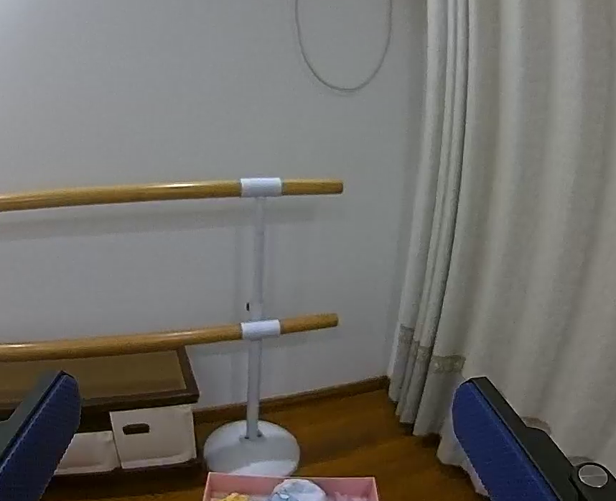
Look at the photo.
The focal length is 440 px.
distance from camera to the spot at (x=322, y=292)?
Answer:
Approx. 6.6ft
Estimate depth: the spot at (x=353, y=305).
Answer:
Approx. 6.9ft
So how far is the spot at (x=76, y=325) from the spot at (x=353, y=305)?
Answer:
Approx. 4.0ft
The spot at (x=76, y=325) further away than the spot at (x=552, y=264)?
Answer:
Yes
How far does the camera sit from the spot at (x=591, y=147)?
Answer:
Approx. 3.8ft
the depth at the spot at (x=233, y=44)?
Answer:
Approx. 5.0ft
Say how far the spot at (x=39, y=272) is from the spot at (x=552, y=264).
Answer:
Approx. 5.9ft
